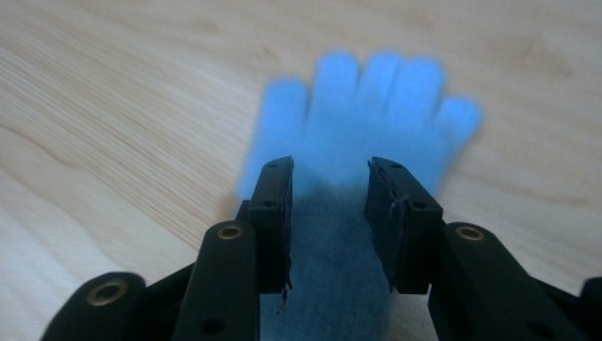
[request] Let me know whether the spot at pixel (175, 210) is farther from the camera than 7cm.
[reply] yes
[request] The spot at pixel (66, 262) — depth? (in centimetres) No need to be exact.
[reply] about 11cm
[request] In three-dimensional space, how far apart are the spot at pixel (391, 212) and the spot at pixel (66, 262)? (in centimetres) No need to be exact.
[reply] about 12cm
[request] Could you estimate how far the spot at pixel (92, 37) is from the camera? (in centimetres) No need to be exact.
[reply] about 16cm
[request] I need to know which of the spot at pixel (391, 212) and the spot at pixel (278, 30) is farther from the camera.
[reply] the spot at pixel (278, 30)
[request] Given the spot at pixel (31, 36) and the spot at pixel (264, 98), return the one closer to the camera.
[reply] the spot at pixel (264, 98)
[request] What is the distance between the spot at pixel (264, 98) and the spot at pixel (278, 30), measured point to point? (in centimetres) No need to be exact.
[reply] about 5cm
